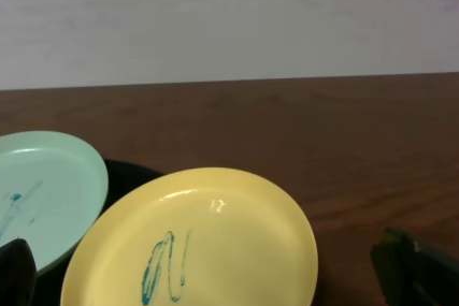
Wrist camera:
**Question:** Measured only along the gripper's pointing direction, how far away from the fingertips is the yellow plate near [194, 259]?
Options: 8.9 centimeters | 25.7 centimeters | 12.7 centimeters | 18.1 centimeters
**Answer:** 12.7 centimeters

